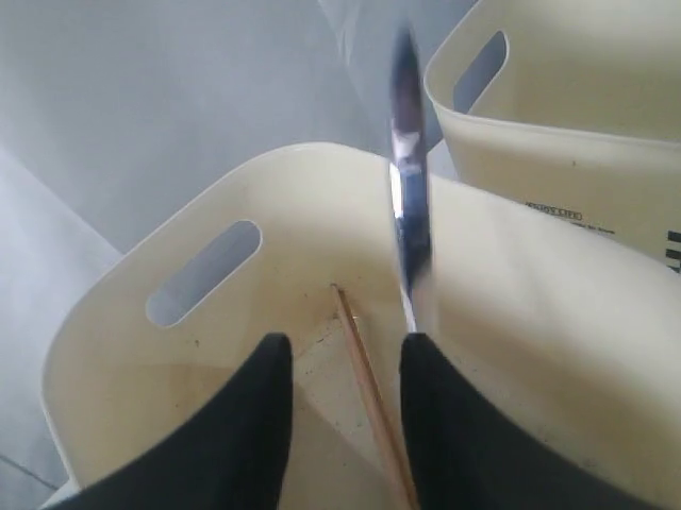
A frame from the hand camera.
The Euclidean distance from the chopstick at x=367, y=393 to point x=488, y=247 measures 149 millimetres.
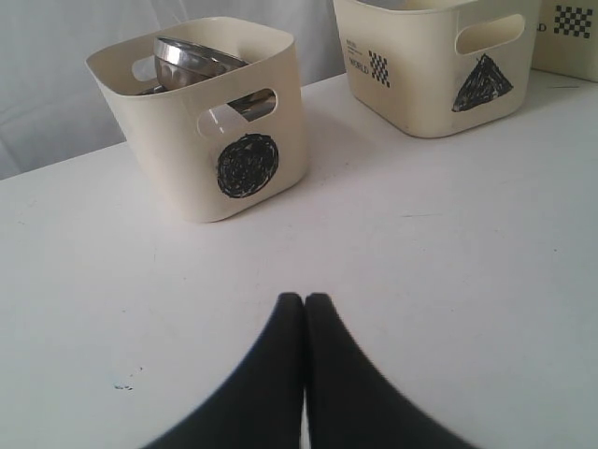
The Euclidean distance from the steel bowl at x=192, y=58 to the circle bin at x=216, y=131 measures 80 millimetres.
